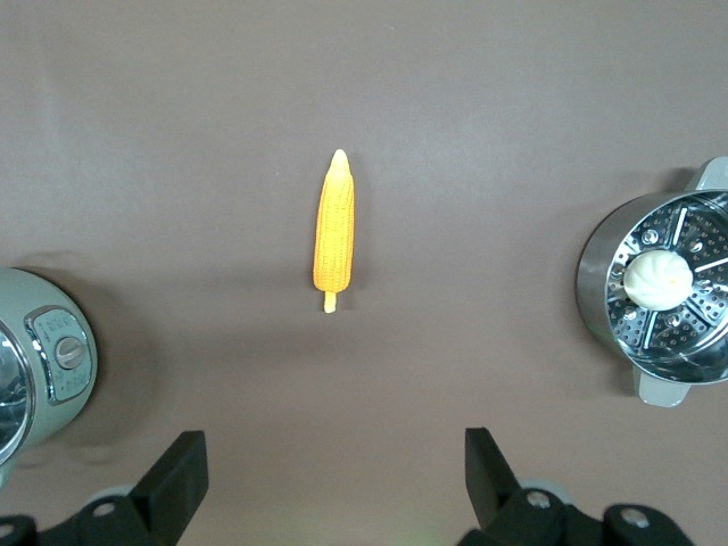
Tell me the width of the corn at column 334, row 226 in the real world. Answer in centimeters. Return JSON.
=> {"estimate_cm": 4.6}
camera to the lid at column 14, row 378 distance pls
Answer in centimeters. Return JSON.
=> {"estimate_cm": 50.2}
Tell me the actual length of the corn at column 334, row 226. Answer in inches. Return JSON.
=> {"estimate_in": 8.3}
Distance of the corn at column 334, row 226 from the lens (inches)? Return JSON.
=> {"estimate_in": 21.6}
